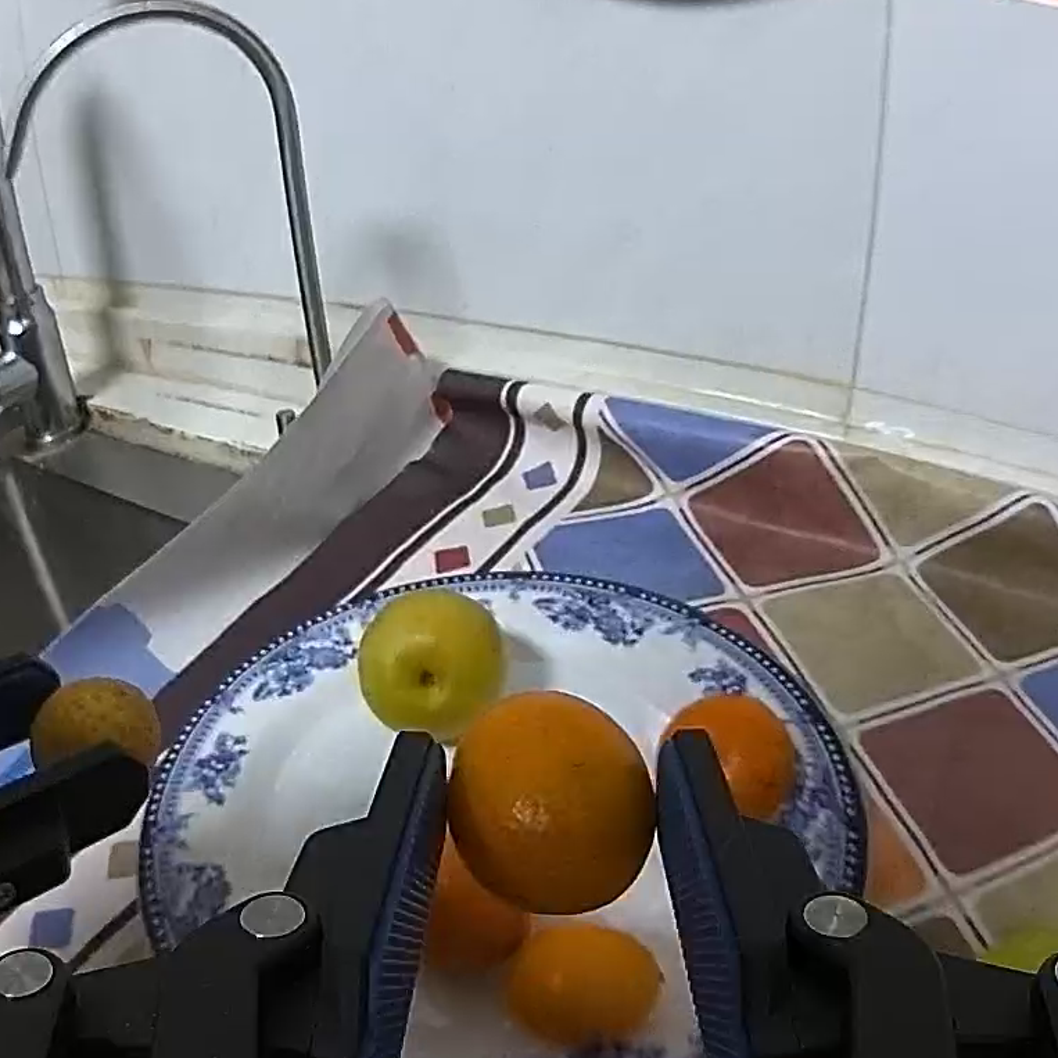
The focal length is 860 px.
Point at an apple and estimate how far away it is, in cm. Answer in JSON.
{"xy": [434, 656], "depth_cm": 25.7}
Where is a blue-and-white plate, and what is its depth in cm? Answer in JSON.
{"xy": [279, 756], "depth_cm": 26.6}
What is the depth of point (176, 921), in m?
0.204
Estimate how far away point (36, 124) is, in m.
0.511
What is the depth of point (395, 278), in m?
0.445
